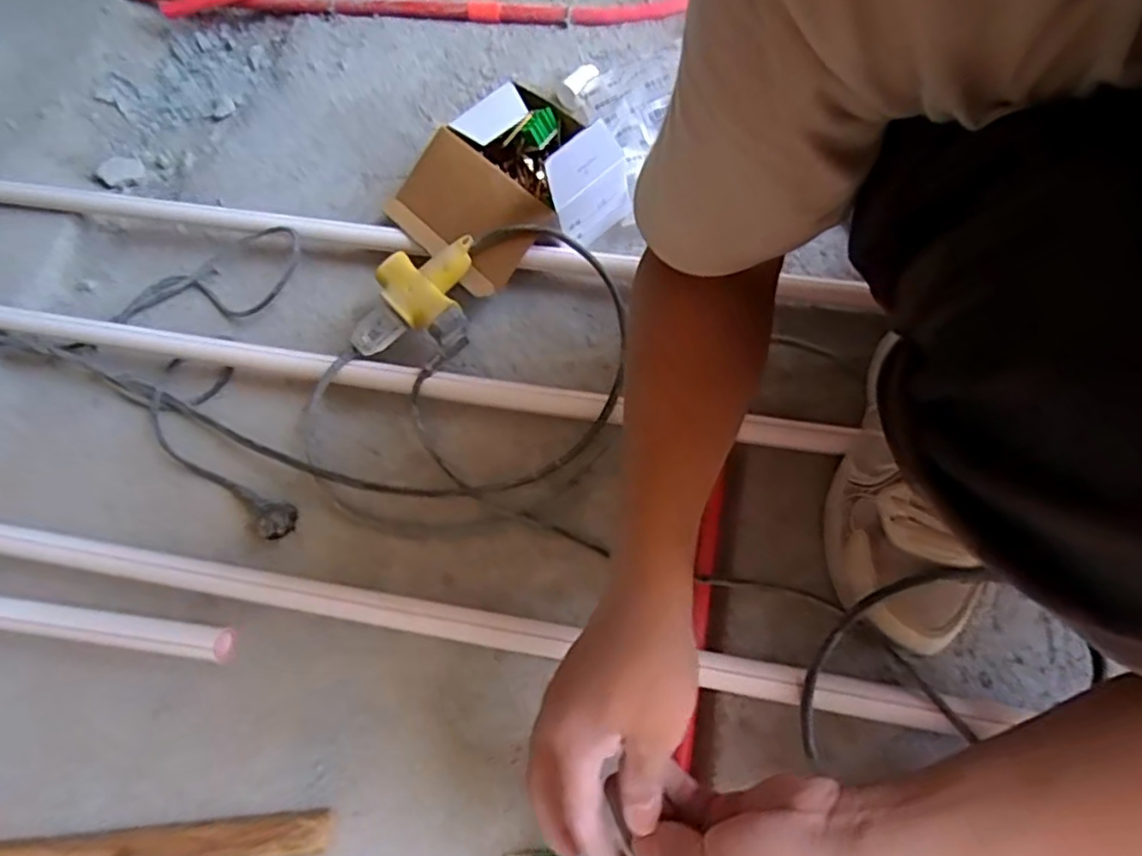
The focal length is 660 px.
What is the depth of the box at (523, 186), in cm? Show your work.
Edge pixels: (421, 250), (604, 125)
True size ≈ 23.2 cm
Size in pixels = sqrt((604 - 421)^2 + (250 - 125)^2) = 222 px
Distance = focal length * true size / size in pixels = 660 * 23.2 / 222 = 69.0 cm
